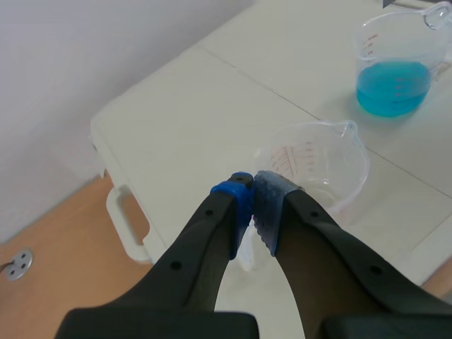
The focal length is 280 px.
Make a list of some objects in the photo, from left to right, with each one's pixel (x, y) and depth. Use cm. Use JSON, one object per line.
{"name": "round silver metal disc", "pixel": [22, 261], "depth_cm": 67.3}
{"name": "measuring cup with blue liquid", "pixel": [399, 55], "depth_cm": 33.7}

